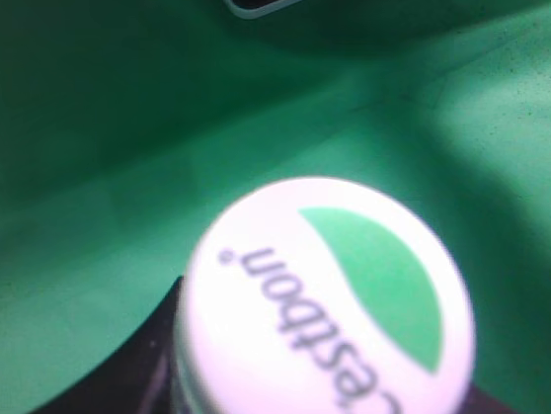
Estimate depth: point (x=153, y=378).
(a) 3 inches
(b) 12 inches
(c) 6 inches
-> (a)
What distance separates point (x=327, y=110) from the camera?
(a) 48 inches
(b) 28 inches
(c) 84 inches
(d) 16 inches
-> (d)
Do you think point (x=53, y=280) or point (x=405, y=26) is closer to the camera?
(a) point (x=53, y=280)
(b) point (x=405, y=26)
-> (a)
